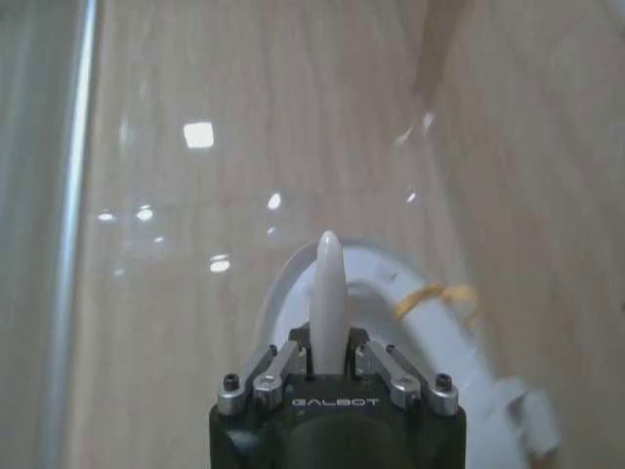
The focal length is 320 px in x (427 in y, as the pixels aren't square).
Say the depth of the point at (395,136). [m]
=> 1.093 m
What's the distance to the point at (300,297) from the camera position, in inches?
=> 21.0 in
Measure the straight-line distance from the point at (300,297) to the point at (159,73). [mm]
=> 829 mm
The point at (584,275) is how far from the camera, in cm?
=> 63.7 cm
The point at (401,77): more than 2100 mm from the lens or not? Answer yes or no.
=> no
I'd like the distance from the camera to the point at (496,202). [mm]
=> 849 mm
